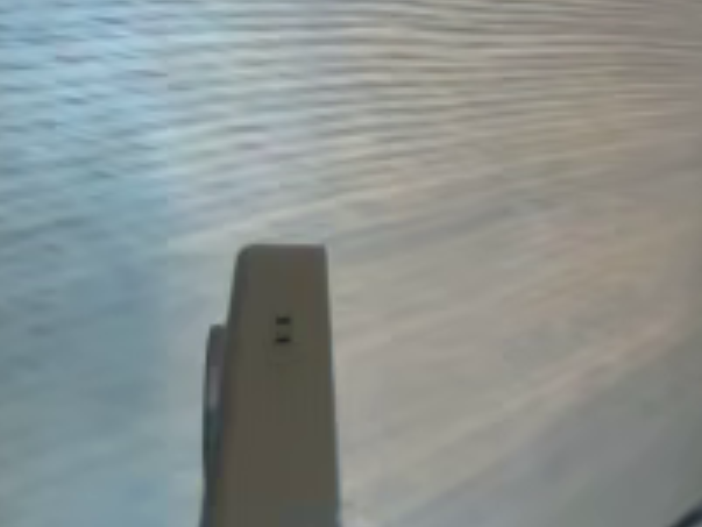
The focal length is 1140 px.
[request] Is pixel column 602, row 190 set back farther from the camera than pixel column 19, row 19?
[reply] yes
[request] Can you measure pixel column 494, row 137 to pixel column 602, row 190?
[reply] 6 cm
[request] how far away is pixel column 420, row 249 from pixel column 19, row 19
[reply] 9 cm
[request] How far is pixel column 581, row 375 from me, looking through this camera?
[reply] 27 cm
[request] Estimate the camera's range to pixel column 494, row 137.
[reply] 21 cm
